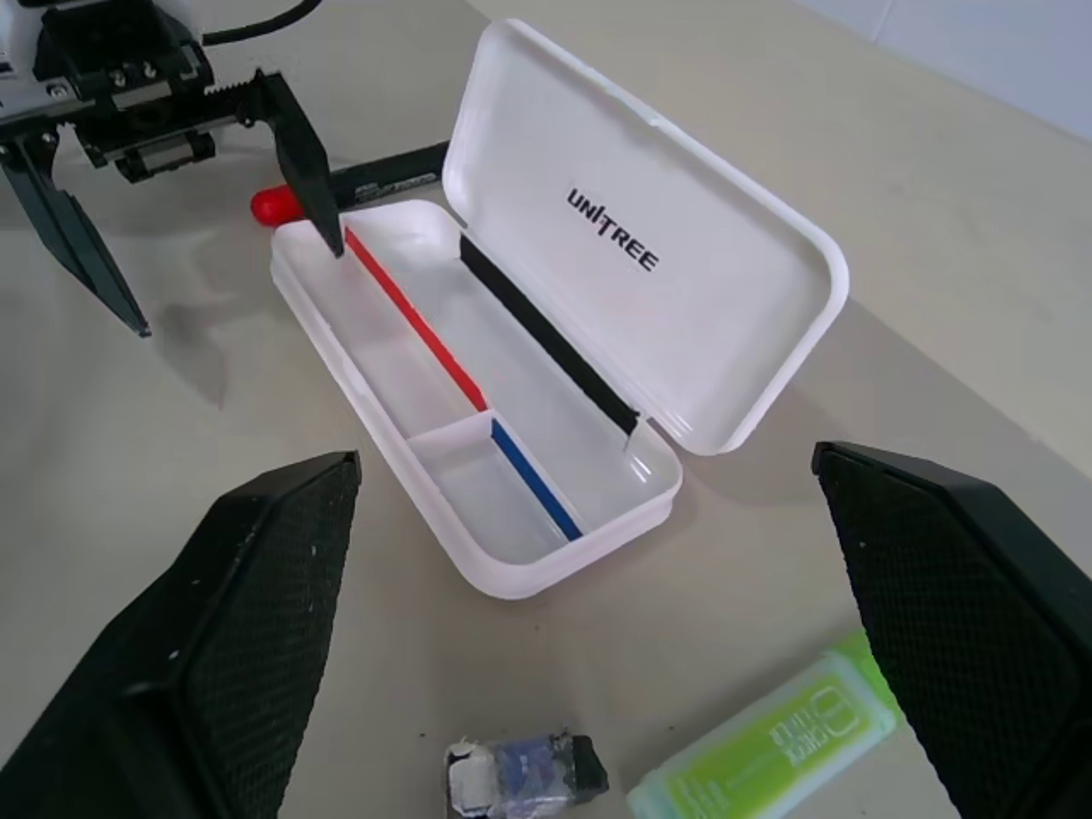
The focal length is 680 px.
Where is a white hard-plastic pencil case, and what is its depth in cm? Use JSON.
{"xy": [511, 444], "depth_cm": 23.5}
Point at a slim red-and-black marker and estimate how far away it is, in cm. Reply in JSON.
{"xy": [350, 180], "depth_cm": 33.0}
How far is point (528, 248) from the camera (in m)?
0.280
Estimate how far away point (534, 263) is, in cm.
27.9
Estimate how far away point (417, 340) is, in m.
0.269
